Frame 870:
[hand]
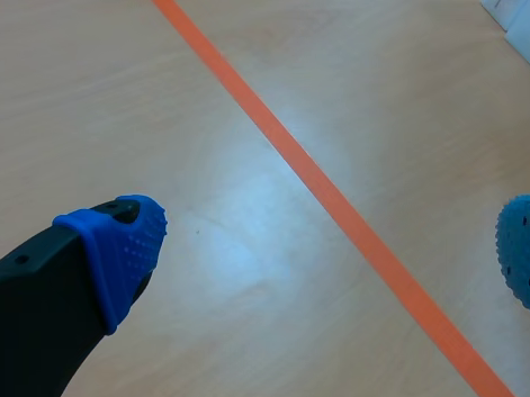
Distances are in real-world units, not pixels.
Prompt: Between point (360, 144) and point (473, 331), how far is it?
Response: ~16.5 centimetres.

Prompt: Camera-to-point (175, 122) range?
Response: ~36.2 centimetres.

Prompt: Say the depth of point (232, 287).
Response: ~29.4 centimetres.

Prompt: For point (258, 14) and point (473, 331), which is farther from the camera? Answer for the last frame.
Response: Point (258, 14).

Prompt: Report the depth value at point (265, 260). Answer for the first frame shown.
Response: ~30.5 centimetres.

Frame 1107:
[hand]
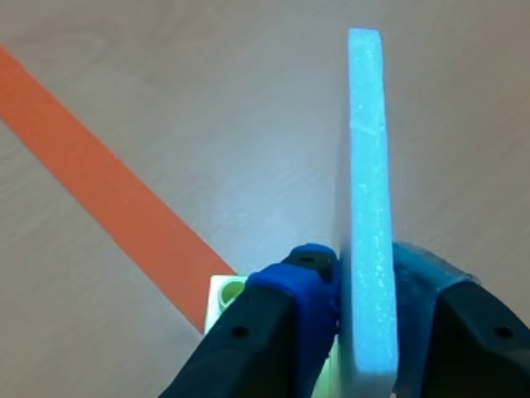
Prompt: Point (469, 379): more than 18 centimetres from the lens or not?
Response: No.

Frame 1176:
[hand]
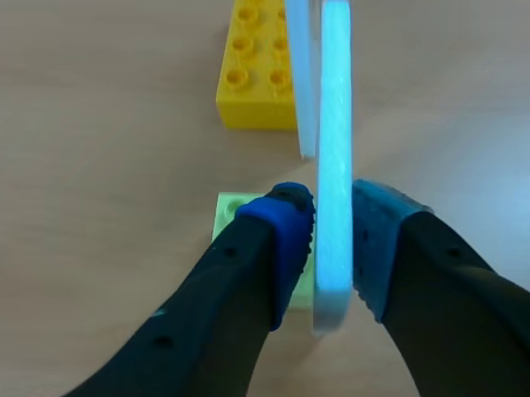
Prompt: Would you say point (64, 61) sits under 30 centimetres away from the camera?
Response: Yes.

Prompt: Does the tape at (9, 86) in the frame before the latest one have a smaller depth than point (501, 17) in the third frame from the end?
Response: Yes.

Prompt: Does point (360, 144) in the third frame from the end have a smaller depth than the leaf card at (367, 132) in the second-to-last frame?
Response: No.

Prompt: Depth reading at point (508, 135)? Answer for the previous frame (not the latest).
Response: ~18.2 centimetres.

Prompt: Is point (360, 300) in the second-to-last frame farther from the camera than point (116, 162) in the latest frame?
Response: No.

